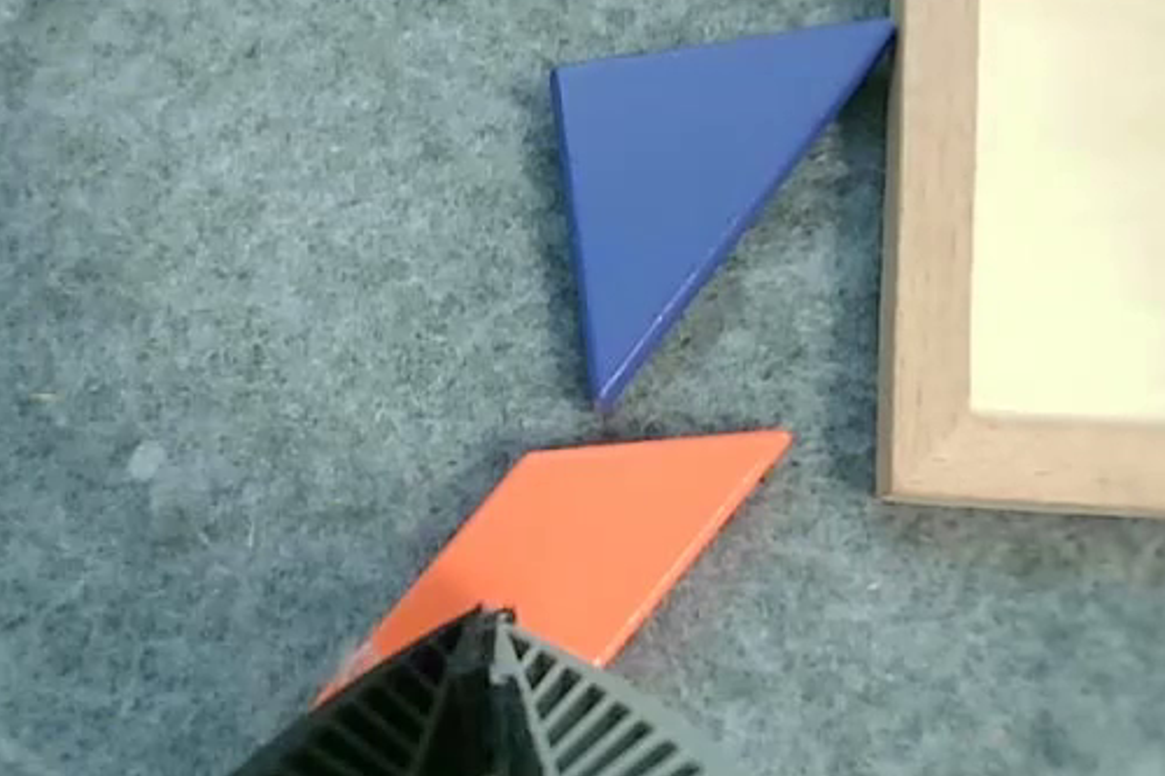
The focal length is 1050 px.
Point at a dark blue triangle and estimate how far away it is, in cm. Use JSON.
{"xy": [679, 161], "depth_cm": 13.9}
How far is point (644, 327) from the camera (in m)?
0.14
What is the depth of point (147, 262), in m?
0.15
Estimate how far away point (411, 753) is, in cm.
10.2
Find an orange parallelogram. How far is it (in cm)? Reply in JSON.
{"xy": [595, 539], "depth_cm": 13.1}
